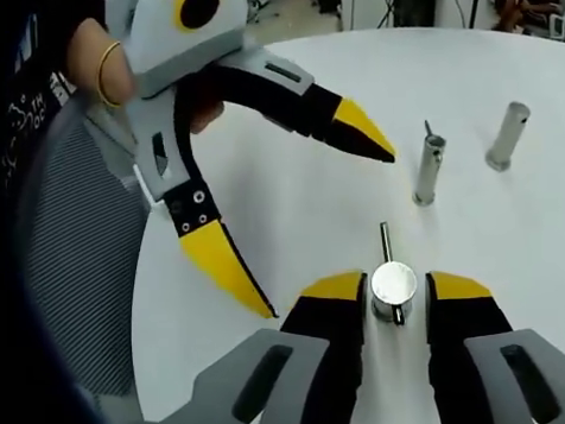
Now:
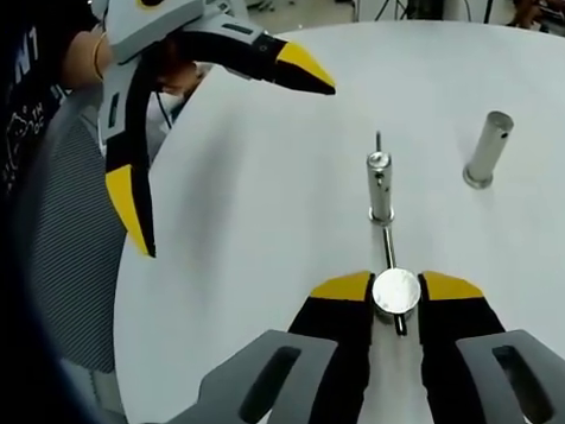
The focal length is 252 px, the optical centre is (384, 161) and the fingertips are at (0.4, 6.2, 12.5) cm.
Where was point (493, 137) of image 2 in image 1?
[514, 122]
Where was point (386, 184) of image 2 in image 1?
[440, 162]
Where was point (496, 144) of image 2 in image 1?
[516, 129]
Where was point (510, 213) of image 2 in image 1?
[529, 190]
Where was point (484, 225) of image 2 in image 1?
[509, 201]
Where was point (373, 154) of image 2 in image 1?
[429, 137]
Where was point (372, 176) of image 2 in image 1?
[428, 154]
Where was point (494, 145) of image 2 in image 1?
[514, 130]
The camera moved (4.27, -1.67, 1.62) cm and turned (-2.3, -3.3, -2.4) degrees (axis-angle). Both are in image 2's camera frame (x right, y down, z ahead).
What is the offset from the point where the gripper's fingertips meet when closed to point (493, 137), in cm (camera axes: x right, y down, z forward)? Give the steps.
In image 1: (514, 122)
Lens distortion: too large to triangulate
Depth ~ 15.8 cm
Right of the camera ~ 7.4 cm
Down from the camera ~ -1.6 cm
Offset = (right, down, depth) - fingertips = (7.4, -1.6, 15.8) - (0.4, 6.2, 12.5) = (7.0, -7.8, 3.3) cm
Would the fingertips close on that exact spot? no
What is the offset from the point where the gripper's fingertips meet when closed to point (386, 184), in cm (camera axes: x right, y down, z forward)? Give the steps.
In image 1: (440, 162)
Lens distortion: small
Without the rotation = (440, 162) rotated by (2.3, 3.3, 2.4) degrees = (456, 155)
Disparity in x = 456 - 386 = 70 px
Pixels from centre = 456 - 384 = 72 px
Depth = (focal length * move right - pixels from centre * move ahead) / disparity = (252 * 4.27 - 72 * 1.62) / 70 = (1076.04 - 116.64) / 70 = 959.4 / 70 = 13.7 cm
Right of the camera = (x - centre x) * depth / focal length = (386 - 384) * 13.7 / 252 = 0.1 cm
Down from the camera = (y - centre y) * depth / focal length = (184 - 161) * 13.7 / 252 = 1.3 cm
Offset = (right, down, depth) - fingertips = (0.1, 1.3, 13.7) - (0.4, 6.2, 12.5) = (-0.3, -4.9, 1.2) cm
Would the fingertips close on that exact spot? no
